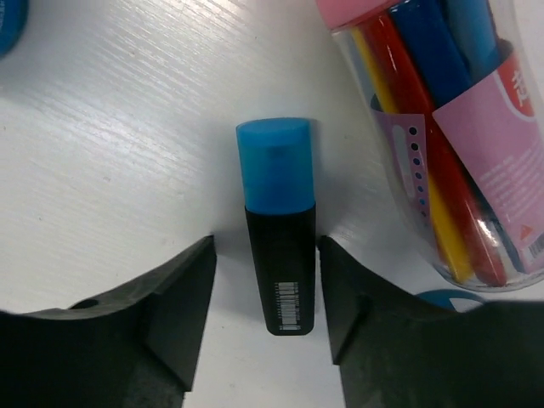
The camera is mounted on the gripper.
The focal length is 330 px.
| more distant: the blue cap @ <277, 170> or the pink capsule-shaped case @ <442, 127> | The blue cap. |
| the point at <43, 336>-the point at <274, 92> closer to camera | The point at <43, 336>. |
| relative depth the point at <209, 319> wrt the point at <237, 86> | 56 millimetres. |
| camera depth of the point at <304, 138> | 115 millimetres. |
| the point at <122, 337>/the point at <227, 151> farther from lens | The point at <227, 151>. |
